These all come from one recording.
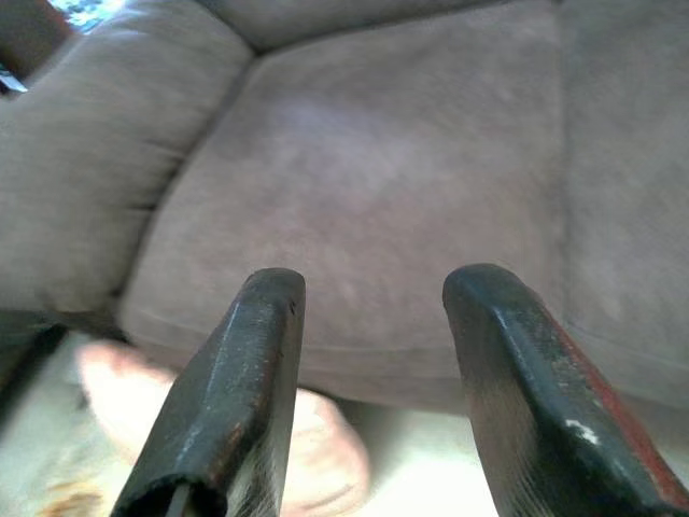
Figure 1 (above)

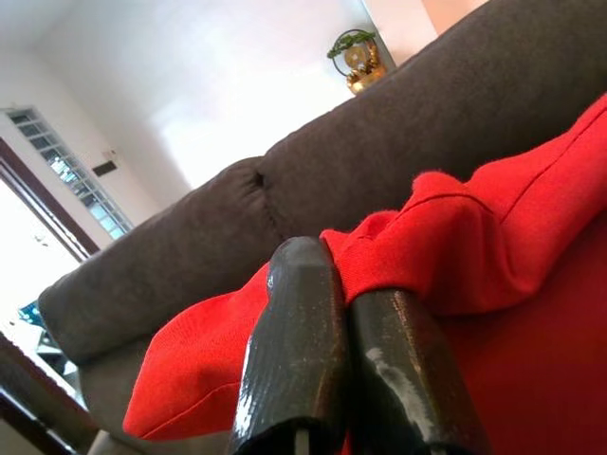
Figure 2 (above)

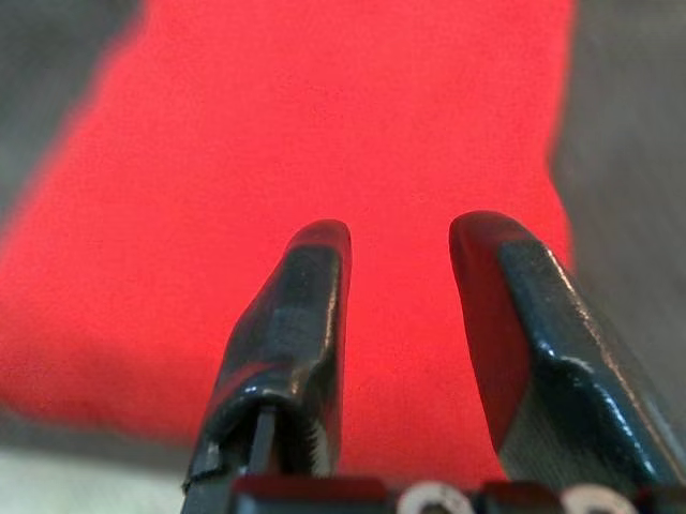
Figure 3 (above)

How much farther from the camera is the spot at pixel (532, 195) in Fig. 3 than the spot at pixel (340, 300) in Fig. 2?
0.182 m

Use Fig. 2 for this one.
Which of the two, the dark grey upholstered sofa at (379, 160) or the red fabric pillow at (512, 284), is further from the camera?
The dark grey upholstered sofa

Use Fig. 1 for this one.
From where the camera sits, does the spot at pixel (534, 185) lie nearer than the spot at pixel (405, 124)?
Yes

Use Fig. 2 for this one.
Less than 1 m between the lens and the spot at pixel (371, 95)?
Yes

